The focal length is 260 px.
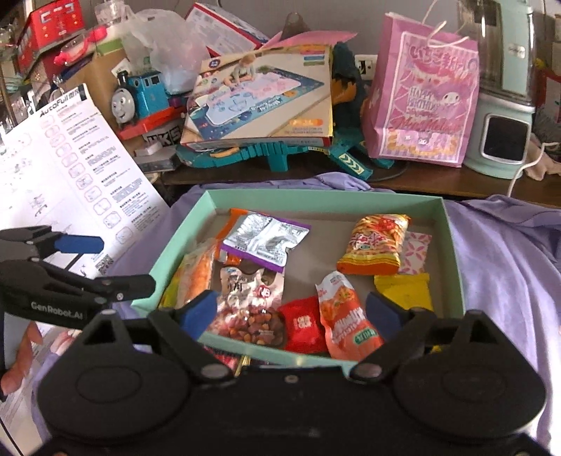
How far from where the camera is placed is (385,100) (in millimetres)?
372

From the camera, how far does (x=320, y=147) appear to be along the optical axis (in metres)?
0.48

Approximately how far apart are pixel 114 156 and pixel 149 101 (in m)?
0.17

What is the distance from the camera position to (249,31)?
591mm

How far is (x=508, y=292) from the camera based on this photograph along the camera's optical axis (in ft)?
0.83

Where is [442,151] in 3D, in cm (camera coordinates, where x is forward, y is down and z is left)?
(44.0, -16.4, -30.3)

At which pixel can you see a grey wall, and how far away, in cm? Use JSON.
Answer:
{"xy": [364, 21], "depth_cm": 56.5}

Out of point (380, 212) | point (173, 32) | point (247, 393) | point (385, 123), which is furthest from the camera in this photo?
point (173, 32)

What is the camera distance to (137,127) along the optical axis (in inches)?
20.92

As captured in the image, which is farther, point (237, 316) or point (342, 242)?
point (342, 242)

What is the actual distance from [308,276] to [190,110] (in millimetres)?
440

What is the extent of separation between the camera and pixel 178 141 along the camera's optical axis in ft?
2.39

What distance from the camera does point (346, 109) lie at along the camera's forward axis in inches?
21.28

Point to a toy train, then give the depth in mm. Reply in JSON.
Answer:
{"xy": [140, 96], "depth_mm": 508}

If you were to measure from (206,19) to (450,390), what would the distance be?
890 mm

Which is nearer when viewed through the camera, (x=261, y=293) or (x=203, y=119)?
(x=261, y=293)

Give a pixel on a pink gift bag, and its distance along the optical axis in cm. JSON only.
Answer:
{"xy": [425, 102], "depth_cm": 36.1}

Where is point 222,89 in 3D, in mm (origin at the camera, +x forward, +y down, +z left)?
(491, -311, 148)

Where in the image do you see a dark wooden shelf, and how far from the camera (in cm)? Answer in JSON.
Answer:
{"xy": [438, 180], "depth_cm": 44.6}

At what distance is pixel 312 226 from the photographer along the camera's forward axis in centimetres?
40.9

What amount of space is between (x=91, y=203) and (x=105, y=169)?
0.10 metres
